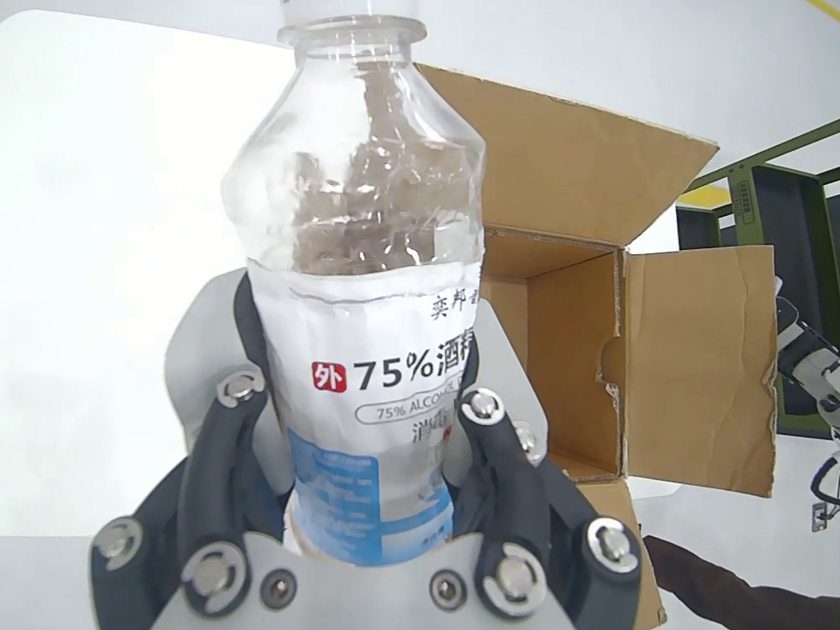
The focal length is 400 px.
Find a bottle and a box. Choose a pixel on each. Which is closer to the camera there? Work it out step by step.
Bottle: at (362, 214), depth ≈ 7.9 cm
Box: at (564, 355), depth ≈ 47.1 cm
Compare the depths: 7.9 < 47.1
Closer: bottle
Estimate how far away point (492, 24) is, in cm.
136.4
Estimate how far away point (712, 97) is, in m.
1.657
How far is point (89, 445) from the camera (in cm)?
41.2
